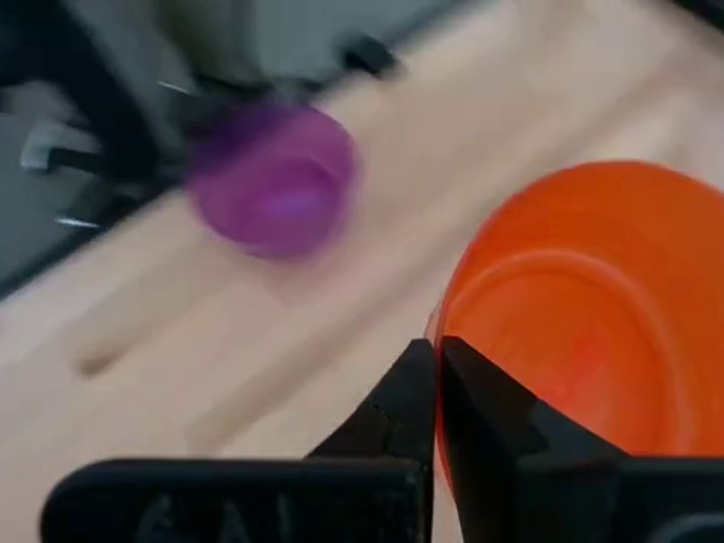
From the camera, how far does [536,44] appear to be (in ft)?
1.45

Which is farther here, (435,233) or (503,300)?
(435,233)

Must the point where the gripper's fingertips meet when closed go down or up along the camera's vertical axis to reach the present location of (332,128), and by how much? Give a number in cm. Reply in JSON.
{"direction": "up", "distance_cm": 12.3}

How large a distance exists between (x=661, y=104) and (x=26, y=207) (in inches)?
55.96

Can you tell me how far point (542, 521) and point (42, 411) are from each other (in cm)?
36.1

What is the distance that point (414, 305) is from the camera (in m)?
0.34

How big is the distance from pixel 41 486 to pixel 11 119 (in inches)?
57.79

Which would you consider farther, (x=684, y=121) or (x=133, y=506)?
(x=684, y=121)

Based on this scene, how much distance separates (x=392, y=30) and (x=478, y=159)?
0.540 feet

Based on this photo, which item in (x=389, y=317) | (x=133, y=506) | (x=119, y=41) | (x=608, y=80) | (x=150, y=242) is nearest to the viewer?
(x=133, y=506)

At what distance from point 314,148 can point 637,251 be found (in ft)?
0.89

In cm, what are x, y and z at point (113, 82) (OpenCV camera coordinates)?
(-32.0, -24.4, 64.3)

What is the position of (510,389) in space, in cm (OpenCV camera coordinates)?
(2.4, 1.9, 7.7)

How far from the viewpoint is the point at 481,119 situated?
408 mm

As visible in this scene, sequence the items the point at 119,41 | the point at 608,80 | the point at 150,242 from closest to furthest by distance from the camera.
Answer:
the point at 150,242 → the point at 608,80 → the point at 119,41

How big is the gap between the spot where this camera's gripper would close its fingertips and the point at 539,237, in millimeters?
71

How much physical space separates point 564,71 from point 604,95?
0.134 ft

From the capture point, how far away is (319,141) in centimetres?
37.4

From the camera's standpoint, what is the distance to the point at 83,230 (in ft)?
1.24

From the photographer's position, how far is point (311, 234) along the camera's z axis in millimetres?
358

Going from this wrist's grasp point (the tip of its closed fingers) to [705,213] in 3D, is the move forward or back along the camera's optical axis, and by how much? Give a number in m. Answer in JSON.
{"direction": "forward", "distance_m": 0.032}

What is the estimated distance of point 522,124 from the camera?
0.40 metres

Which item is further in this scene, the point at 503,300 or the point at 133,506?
the point at 503,300

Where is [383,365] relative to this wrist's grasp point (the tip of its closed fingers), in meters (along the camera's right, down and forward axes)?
(0.000, 0.043, 0.215)

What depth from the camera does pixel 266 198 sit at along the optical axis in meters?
0.38

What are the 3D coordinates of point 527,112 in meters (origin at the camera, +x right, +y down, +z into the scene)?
(0.140, -0.134, 0.409)

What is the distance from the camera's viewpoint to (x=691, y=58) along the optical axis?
1.403 ft
